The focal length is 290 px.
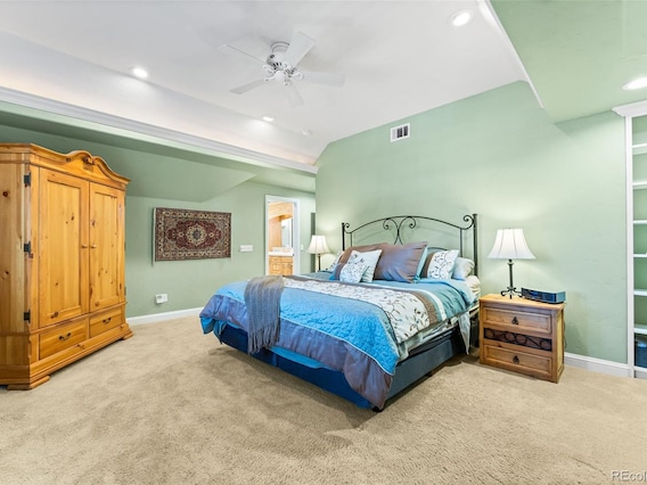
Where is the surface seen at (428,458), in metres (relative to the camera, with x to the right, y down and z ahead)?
(0.56, 1.15, 1.56)

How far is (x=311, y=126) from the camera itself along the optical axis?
444cm

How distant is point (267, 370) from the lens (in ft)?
8.63

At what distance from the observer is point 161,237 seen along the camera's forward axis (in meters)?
4.48

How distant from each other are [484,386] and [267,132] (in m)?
4.13

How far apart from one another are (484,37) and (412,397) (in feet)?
9.79

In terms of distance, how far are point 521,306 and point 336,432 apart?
1894mm

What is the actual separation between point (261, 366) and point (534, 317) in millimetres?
2439

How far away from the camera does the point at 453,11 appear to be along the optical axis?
219 centimetres

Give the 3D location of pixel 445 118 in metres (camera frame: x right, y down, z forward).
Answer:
(1.54, -1.56, 3.69)

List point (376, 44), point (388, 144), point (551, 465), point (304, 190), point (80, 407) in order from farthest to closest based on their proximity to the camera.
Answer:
point (304, 190) > point (388, 144) > point (376, 44) > point (80, 407) > point (551, 465)

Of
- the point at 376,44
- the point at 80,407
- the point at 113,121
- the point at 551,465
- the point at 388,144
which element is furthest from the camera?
the point at 388,144

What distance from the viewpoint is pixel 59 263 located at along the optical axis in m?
2.67

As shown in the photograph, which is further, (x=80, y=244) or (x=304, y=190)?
(x=304, y=190)

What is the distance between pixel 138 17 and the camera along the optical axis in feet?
7.31

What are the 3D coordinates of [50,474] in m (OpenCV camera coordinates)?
(-1.36, 1.16, 1.44)

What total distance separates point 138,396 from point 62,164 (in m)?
2.20

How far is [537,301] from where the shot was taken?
260cm

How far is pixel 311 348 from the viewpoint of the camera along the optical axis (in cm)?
209

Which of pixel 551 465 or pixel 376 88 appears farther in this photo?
pixel 376 88

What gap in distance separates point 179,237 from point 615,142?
538 centimetres

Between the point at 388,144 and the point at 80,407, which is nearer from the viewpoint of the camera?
the point at 80,407

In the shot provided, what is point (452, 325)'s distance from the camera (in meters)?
2.69
